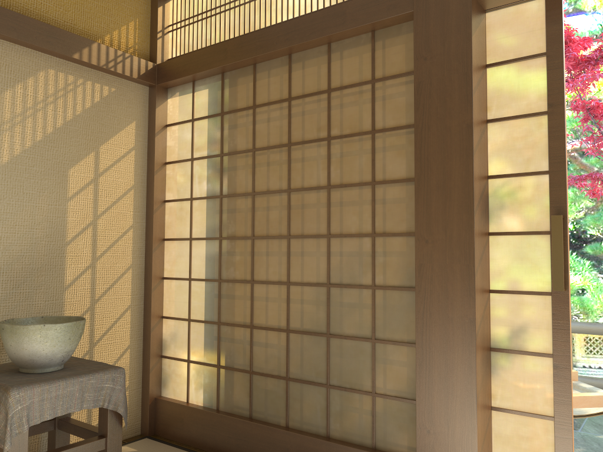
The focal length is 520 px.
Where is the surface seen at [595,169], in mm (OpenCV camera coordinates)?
(4154, -804, 7390)

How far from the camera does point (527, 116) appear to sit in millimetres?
2214

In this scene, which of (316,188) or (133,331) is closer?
(316,188)

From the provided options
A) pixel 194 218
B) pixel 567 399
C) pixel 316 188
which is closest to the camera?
pixel 567 399

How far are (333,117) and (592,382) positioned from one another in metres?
3.20

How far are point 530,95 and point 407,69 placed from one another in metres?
0.56

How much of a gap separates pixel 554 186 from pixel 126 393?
266 centimetres

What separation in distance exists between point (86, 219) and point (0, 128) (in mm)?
657

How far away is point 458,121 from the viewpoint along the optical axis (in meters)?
2.19

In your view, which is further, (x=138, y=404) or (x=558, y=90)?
(x=138, y=404)

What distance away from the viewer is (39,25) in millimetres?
2775

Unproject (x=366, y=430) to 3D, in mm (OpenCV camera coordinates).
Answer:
(308, 968, 2469)

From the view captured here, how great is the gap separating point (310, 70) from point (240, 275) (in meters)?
1.19

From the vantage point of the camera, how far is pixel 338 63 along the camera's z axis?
2669 millimetres

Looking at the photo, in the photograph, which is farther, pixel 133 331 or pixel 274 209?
pixel 133 331

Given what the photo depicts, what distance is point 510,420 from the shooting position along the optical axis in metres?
2.20

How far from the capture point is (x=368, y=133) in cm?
254

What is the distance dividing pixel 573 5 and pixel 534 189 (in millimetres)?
6922

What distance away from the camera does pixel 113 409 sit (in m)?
2.38

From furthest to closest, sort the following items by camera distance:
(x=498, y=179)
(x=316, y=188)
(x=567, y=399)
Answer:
1. (x=316, y=188)
2. (x=498, y=179)
3. (x=567, y=399)

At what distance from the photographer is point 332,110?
268 centimetres

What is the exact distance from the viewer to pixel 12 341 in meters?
2.25

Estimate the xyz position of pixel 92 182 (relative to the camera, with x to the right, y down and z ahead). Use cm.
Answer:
(-123, -25, 307)
